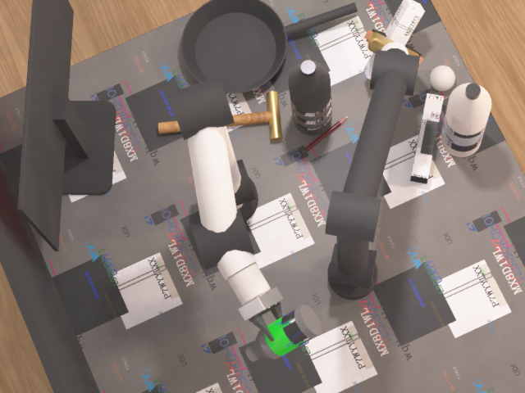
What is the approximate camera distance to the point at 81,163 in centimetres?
307.0

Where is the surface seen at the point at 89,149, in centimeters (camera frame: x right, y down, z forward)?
(-38.7, -10.6, 307.8)

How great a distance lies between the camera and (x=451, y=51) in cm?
309.7

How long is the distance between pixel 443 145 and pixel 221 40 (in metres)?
0.561

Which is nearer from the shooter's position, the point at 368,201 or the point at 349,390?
the point at 368,201

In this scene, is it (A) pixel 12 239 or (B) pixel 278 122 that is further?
(B) pixel 278 122

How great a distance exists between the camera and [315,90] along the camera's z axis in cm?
282.3

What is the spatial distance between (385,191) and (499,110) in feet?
2.947

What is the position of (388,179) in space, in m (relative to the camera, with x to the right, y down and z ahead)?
(0.278, -0.037, 3.025)

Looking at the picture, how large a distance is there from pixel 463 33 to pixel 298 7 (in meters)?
0.865

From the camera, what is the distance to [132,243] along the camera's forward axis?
9.917 feet

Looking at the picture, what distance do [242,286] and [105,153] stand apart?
618 mm

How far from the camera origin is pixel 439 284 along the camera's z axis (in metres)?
2.955

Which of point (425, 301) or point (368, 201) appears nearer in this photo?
point (368, 201)

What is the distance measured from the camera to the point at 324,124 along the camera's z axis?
9.897 ft

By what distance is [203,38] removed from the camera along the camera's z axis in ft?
10.301

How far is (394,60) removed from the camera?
108.22 inches
